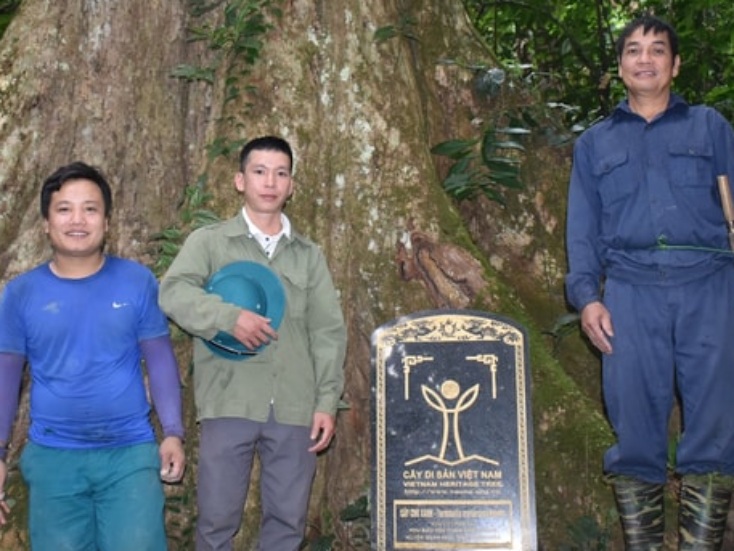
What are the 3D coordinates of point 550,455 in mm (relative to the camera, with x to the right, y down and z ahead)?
(777, 764, 4726)

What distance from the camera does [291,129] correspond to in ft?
17.0

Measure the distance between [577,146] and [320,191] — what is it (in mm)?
1310

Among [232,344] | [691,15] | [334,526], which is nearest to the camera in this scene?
[232,344]

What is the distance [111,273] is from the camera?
4.22 metres

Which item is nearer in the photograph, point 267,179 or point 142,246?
point 267,179

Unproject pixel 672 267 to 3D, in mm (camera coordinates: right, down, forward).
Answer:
(1140, -35, 4126)

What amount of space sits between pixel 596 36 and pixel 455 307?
593 centimetres

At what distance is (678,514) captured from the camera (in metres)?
4.55

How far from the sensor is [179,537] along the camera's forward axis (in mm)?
4619

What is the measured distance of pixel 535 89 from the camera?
6.21m

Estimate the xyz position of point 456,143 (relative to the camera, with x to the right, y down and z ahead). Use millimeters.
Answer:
(469, -692, 5643)

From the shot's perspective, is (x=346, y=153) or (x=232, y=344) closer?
(x=232, y=344)

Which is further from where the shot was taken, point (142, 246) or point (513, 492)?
point (142, 246)

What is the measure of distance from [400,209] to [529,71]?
216 centimetres

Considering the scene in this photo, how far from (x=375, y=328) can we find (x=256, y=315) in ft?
3.22

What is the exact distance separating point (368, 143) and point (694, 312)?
1.89 metres

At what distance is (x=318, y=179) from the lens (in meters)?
5.18

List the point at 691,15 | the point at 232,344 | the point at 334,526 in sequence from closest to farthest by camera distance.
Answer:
the point at 232,344, the point at 334,526, the point at 691,15

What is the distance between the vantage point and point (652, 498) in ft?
13.9

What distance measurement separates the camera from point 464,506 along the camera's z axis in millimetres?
4472

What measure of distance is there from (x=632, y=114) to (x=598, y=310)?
2.59 feet

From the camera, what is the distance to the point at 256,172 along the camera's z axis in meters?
4.30
